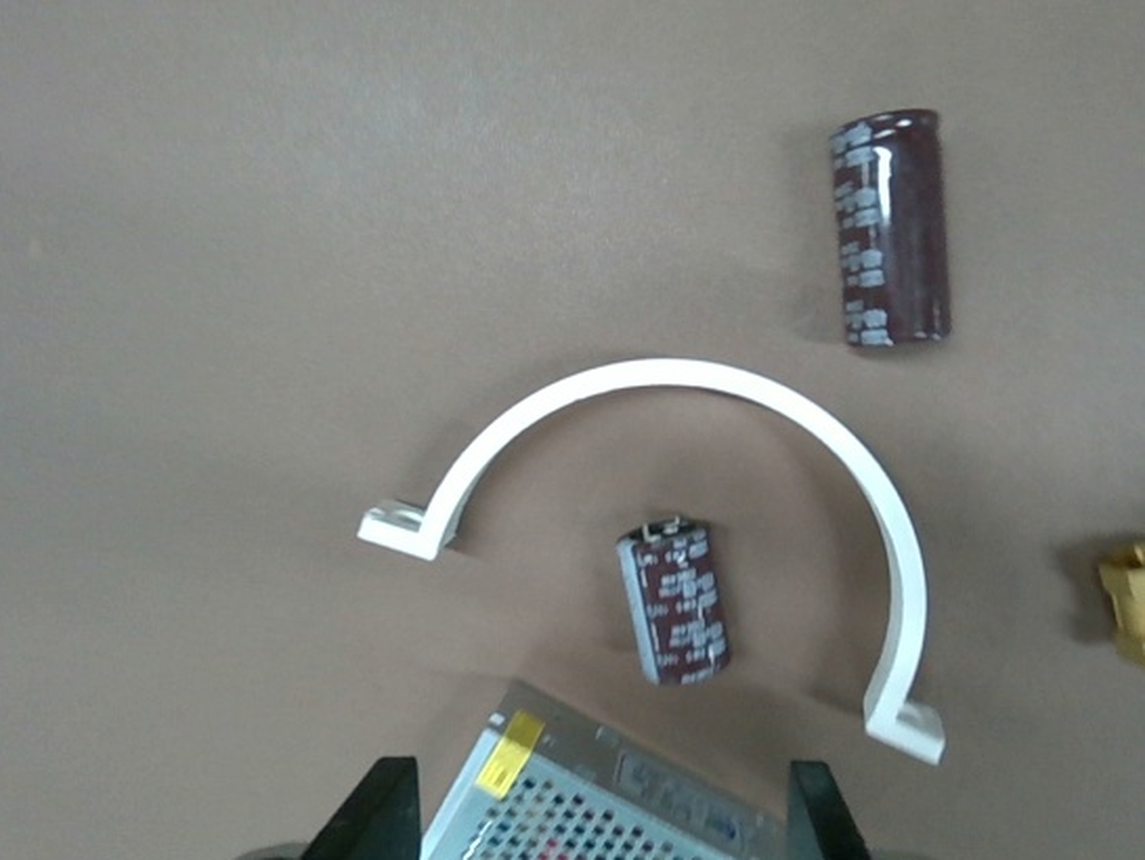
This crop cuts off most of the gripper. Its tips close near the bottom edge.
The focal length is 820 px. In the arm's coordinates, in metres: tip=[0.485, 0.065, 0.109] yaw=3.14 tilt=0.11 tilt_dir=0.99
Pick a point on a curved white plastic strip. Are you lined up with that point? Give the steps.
Curved white plastic strip: at (401, 525)
Where the gripper would land: (638, 655)
Error right in the picture ≈ -0.074 m
Error up in the picture ≈ 0.042 m
Picture right, in the arm's axes = (cos(yaw), sin(yaw)) = (cos(3.14), sin(3.14)) = (-1.000, 0.002)
Picture up, in the arm's axes = (-sin(yaw), cos(yaw)) = (-0.002, -1.000)
Move = error right · picture right + error up · picture up = -0.074 · (-1.000, 0.002) + 0.042 · (-0.002, -1.000) = (0.074, -0.042) m
Goal = tip + move = (0.485, 0.065) + (0.074, -0.042) = (0.559, 0.023) m
Distance to move = √(0.074² + (-0.042)²) = 0.085 m
Lined up (within 0.02 m)? 0.085 ≥ 0.02, so no
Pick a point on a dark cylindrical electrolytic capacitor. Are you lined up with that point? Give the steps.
Dark cylindrical electrolytic capacitor: at (886, 156)
Where the gripper would land: (638, 655)
Error right in the picture ≈ 0.071 m
Error up in the picture ≈ 0.144 m
Picture right, in the arm's axes = (cos(yaw), sin(yaw)) = (cos(3.14), sin(3.14)) = (-1.000, 0.002)
Picture up, in the arm's axes = (-sin(yaw), cos(yaw)) = (-0.002, -1.000)
Move = error right · picture right + error up · picture up = 0.071 · (-1.000, 0.002) + 0.144 · (-0.002, -1.000) = (-0.071, -0.144) m
Goal = tip + move = (0.485, 0.065) + (-0.071, -0.144) = (0.414, -0.079) m
Distance to move = √((-0.071)² + (-0.144)²) = 0.161 m
Lined up (within 0.02 m)? 0.161 ≥ 0.02, so no
